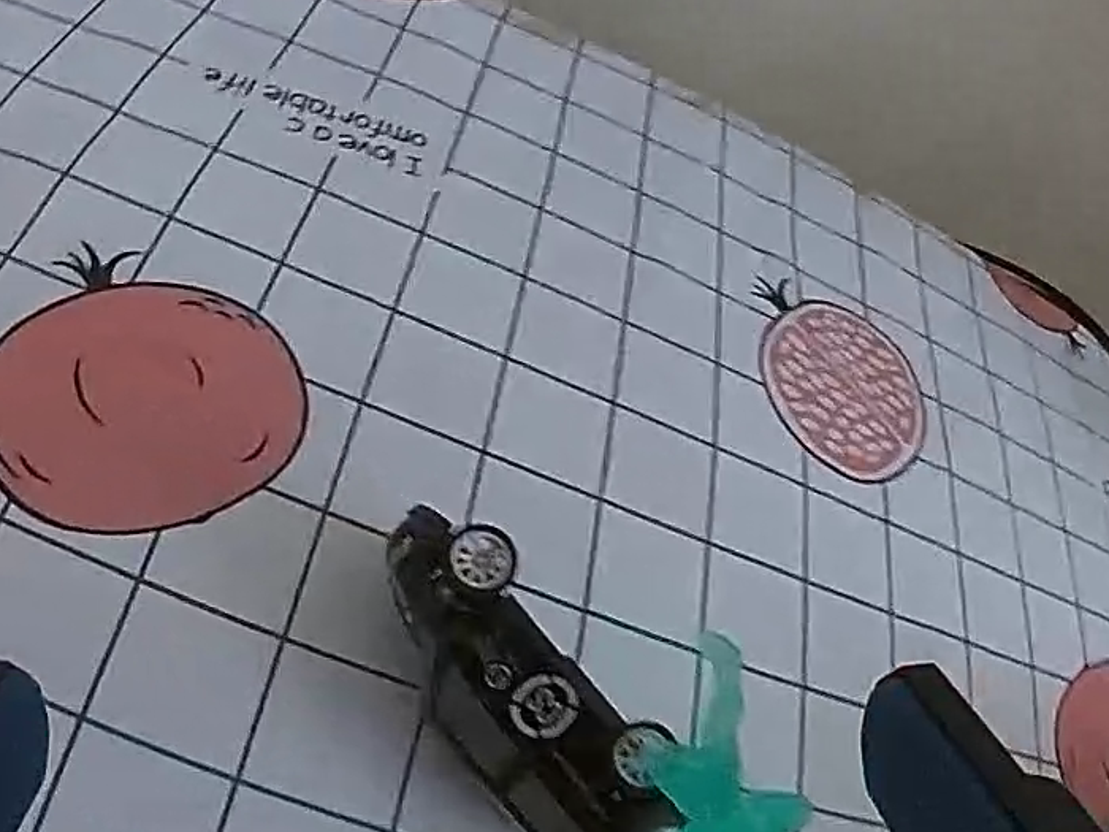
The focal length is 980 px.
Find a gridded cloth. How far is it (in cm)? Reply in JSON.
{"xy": [60, 324], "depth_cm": 18.0}
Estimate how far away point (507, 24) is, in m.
0.293
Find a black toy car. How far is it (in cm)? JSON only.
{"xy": [518, 709], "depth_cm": 14.0}
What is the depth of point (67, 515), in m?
0.158
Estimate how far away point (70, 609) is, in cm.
14.9
